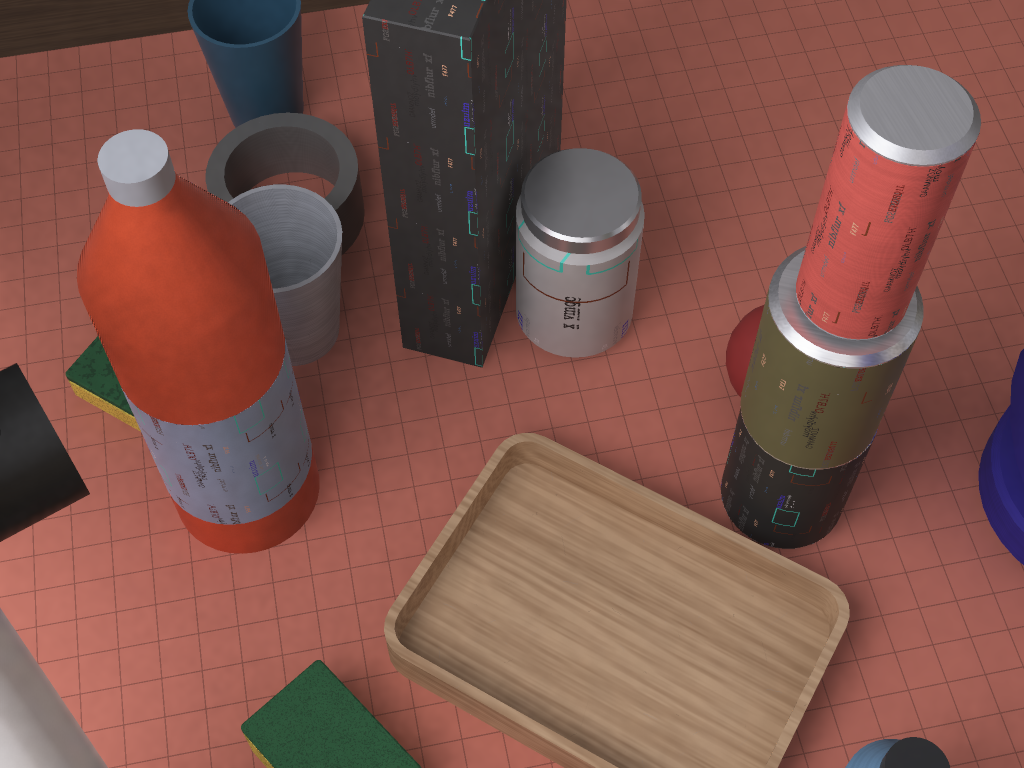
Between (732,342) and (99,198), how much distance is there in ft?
1.47

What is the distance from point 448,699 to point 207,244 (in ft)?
1.00

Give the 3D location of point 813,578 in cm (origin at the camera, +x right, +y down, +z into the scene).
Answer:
(17.1, 11.0, 82.0)

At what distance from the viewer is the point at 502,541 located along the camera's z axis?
33.98 inches

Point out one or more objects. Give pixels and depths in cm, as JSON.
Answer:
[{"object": "jar", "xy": [577, 251], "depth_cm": 83.5}]

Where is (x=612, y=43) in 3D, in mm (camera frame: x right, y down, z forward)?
(75, -254, 1078)

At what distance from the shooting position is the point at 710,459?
2.937 ft

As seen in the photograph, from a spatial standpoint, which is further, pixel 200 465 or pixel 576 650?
pixel 576 650

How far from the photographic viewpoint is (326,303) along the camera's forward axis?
0.88 metres

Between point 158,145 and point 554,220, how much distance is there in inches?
10.84

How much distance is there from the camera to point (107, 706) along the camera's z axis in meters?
0.81

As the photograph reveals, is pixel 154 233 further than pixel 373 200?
No

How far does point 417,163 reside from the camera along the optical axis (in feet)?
2.53

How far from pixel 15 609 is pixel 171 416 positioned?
8.07 inches

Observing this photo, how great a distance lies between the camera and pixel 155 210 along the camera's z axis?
630 mm

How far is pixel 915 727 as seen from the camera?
807 mm

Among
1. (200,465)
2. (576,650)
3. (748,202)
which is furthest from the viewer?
(748,202)

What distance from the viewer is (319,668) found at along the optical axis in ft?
2.57
